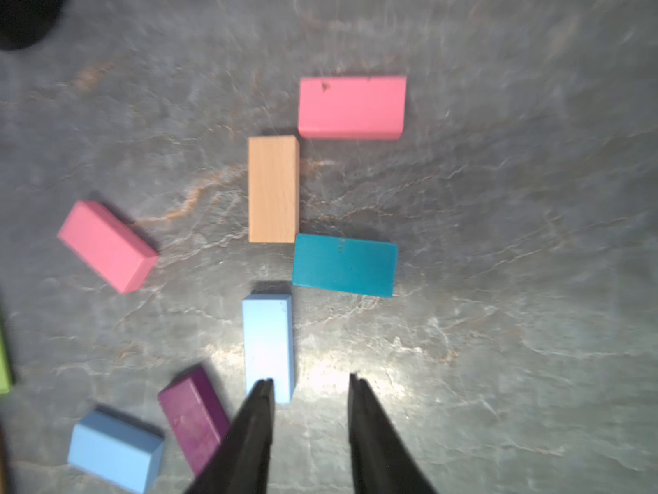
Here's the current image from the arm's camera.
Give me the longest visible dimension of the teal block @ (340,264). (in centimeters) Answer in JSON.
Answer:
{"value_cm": 5.9}
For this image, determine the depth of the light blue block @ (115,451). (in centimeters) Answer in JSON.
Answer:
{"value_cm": 18.9}
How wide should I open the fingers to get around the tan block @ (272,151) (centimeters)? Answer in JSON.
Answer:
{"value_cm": 3.1}
